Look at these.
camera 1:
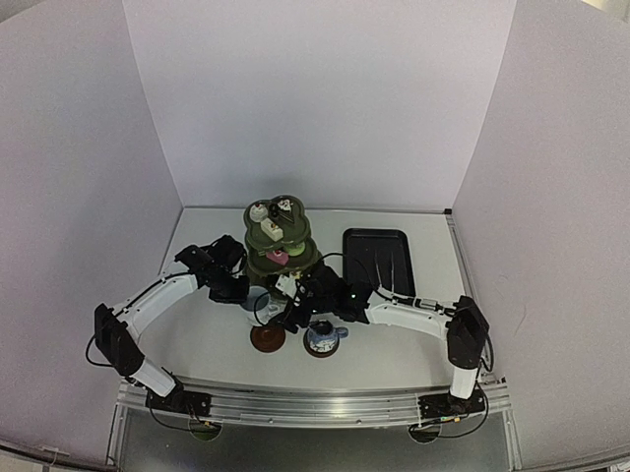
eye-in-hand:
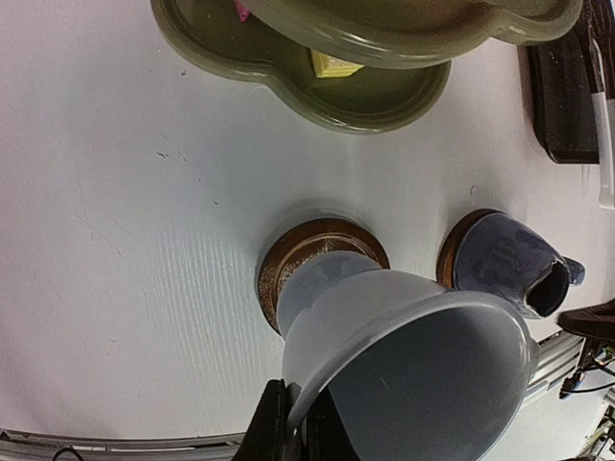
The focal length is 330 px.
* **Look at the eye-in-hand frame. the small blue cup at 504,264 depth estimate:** 0.228 metres
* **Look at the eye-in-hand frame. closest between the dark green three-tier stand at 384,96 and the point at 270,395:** the point at 270,395
